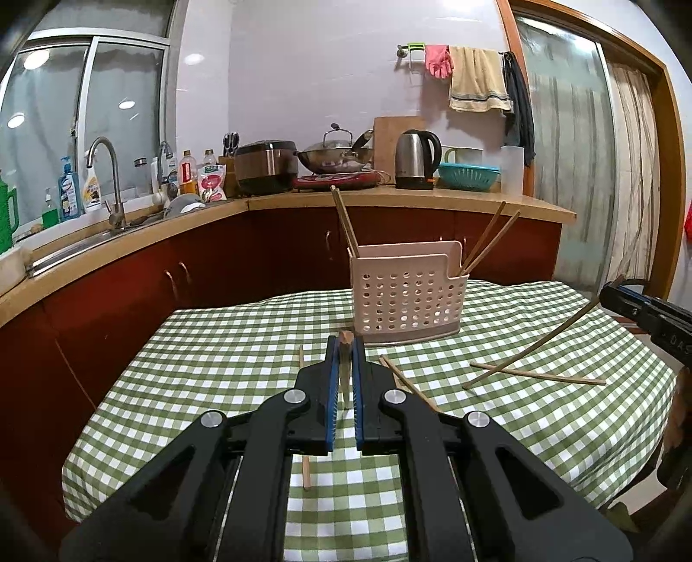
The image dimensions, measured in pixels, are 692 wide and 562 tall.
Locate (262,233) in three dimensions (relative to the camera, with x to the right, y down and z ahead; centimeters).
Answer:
(-31.0, -17.3, 94.9)

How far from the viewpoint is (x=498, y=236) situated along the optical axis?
341 mm

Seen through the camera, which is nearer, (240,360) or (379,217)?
(240,360)

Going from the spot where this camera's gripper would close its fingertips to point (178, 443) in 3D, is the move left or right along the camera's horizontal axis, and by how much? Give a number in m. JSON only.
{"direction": "left", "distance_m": 0.041}

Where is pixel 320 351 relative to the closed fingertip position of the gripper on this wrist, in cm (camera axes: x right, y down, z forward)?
(-3.9, 7.6, 27.0)

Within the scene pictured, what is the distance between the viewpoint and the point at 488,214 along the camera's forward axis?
2.250 feet

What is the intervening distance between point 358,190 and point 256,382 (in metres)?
0.745

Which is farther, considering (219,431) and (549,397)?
(549,397)

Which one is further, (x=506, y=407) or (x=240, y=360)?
(x=240, y=360)

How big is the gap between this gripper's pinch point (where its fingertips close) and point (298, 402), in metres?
0.061

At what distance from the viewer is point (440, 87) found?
3.259ft

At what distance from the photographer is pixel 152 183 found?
1.002 m

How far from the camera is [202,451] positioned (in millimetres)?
46

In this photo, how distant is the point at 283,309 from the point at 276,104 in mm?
1328

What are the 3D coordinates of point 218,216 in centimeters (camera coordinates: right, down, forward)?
(-41.2, -20.3, 77.6)

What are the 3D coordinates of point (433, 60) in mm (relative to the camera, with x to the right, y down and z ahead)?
(395, -989, 851)

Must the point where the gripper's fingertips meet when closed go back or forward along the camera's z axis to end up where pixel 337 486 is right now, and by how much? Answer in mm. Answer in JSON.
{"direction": "forward", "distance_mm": 66}

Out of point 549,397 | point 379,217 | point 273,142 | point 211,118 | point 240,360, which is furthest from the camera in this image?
point 211,118

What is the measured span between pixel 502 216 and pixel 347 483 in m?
0.757

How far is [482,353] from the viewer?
36.4 cm

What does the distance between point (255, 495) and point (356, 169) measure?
1085 millimetres

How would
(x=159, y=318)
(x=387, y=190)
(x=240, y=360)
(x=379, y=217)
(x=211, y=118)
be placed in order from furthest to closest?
(x=211, y=118)
(x=387, y=190)
(x=379, y=217)
(x=159, y=318)
(x=240, y=360)

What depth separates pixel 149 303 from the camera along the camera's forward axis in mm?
546

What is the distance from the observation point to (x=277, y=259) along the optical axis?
0.972 metres

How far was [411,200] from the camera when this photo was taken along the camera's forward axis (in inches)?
28.97

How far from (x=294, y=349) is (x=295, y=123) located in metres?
1.324

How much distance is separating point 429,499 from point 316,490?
0.738 feet
